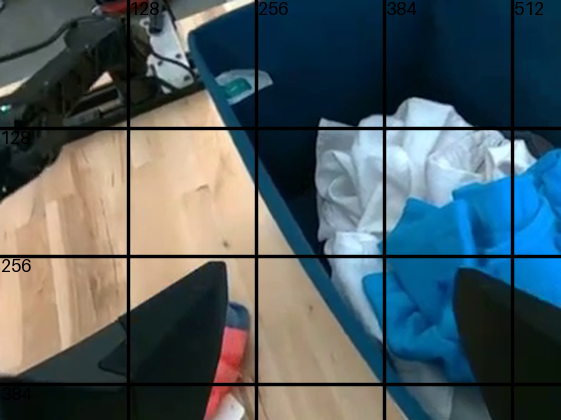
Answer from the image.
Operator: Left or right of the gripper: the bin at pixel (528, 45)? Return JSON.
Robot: {"value": "right"}
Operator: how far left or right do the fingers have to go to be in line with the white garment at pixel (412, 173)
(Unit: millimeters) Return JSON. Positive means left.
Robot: {"left_mm": -88}
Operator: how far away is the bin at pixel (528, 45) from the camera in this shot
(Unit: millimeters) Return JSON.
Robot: {"value_mm": 405}
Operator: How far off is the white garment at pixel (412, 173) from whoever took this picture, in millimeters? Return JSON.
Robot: {"value_mm": 409}
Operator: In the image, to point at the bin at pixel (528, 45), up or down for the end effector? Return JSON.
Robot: {"value": "up"}
